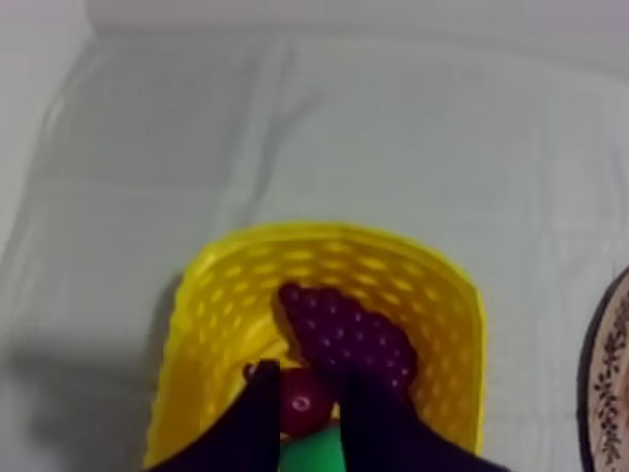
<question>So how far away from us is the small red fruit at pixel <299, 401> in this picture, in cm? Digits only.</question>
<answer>32.0</answer>
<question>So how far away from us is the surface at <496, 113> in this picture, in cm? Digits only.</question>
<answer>48.7</answer>
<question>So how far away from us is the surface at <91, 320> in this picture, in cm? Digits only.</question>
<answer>39.6</answer>
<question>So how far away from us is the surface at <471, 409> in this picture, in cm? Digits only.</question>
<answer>27.2</answer>
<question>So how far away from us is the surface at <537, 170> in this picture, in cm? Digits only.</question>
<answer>45.7</answer>
